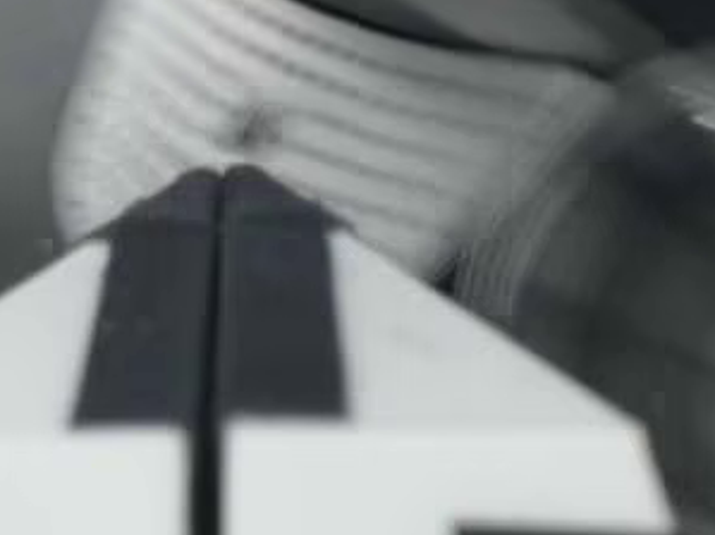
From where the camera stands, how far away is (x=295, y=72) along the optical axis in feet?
1.273

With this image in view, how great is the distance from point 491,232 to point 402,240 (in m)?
0.022

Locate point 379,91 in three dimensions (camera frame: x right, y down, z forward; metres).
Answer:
(0.005, -0.042, 0.367)

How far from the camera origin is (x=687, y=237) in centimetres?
30.8

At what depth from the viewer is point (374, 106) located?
1.205ft

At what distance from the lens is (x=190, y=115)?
0.409 metres

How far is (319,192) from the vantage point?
0.370m

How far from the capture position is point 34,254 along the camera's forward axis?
1.589 ft

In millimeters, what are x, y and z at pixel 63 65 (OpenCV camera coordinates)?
(-101, -69, 515)

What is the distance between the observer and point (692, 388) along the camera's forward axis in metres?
0.308

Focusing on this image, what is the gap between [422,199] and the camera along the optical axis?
13.76 inches

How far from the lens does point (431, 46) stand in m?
0.366

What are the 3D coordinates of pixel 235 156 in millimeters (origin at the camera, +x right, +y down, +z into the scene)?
(-31, -29, 392)
